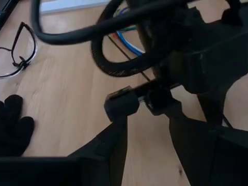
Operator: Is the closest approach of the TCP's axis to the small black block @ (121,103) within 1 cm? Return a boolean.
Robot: False
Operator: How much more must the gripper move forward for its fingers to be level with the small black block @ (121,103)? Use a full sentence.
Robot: Measured along the approach axis, the fingertips are short of the small black block @ (121,103) by 4.8 cm.
